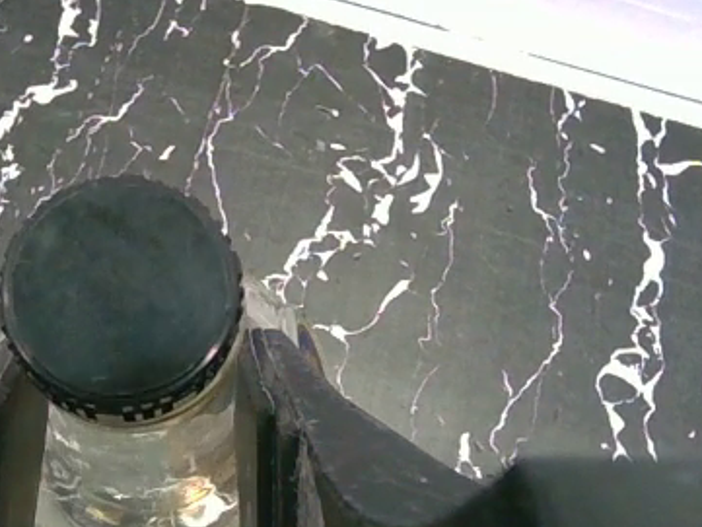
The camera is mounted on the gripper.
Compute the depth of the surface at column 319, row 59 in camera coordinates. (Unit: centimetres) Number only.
40.2
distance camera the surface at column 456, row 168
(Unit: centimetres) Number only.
40.1
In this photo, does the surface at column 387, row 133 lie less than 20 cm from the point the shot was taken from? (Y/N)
N.
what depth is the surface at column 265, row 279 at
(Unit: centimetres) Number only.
36.3
